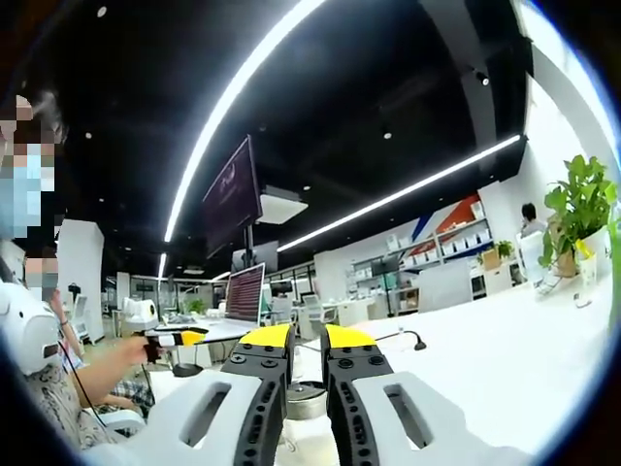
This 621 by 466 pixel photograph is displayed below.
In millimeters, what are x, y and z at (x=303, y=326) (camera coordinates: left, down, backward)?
(110, 1935, -3834)

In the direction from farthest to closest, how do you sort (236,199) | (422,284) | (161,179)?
(161,179) → (422,284) → (236,199)

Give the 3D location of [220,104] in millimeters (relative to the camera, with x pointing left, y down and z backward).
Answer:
(748, -1084, -1374)

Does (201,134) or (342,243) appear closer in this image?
(201,134)

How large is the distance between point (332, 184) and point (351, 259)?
276.7cm

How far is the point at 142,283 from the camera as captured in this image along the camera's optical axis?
15.411 ft

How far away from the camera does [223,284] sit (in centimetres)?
509.3

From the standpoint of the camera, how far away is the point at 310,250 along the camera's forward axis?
617.3 cm

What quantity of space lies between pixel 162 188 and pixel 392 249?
557.9 cm

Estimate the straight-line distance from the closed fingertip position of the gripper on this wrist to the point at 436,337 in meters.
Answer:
0.594

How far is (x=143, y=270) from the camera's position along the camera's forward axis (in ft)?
16.306

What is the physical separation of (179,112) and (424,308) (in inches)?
121.08

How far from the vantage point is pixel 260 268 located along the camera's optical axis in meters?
0.753

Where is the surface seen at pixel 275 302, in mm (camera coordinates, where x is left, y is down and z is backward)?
(517, 1092, -2985)

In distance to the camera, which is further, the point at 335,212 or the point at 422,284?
the point at 335,212

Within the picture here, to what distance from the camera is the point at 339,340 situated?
0.085m

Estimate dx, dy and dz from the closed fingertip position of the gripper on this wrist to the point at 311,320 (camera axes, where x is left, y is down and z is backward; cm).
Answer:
(-5.3, 168.5, -358.3)

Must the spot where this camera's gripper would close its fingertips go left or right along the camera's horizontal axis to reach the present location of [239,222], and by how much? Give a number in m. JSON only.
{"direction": "left", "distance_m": 0.276}

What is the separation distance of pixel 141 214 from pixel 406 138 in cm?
516.7

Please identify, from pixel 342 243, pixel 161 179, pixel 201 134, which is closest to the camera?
pixel 201 134

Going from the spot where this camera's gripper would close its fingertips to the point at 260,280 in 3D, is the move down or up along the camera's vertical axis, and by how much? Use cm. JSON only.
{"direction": "down", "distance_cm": 12.3}

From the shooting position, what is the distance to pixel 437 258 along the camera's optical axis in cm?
433.9

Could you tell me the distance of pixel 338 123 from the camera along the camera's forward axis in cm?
231.1

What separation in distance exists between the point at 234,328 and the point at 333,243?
5384mm

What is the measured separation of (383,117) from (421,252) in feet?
12.576

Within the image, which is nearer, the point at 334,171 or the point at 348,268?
the point at 334,171

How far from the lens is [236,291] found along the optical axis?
85.4 cm
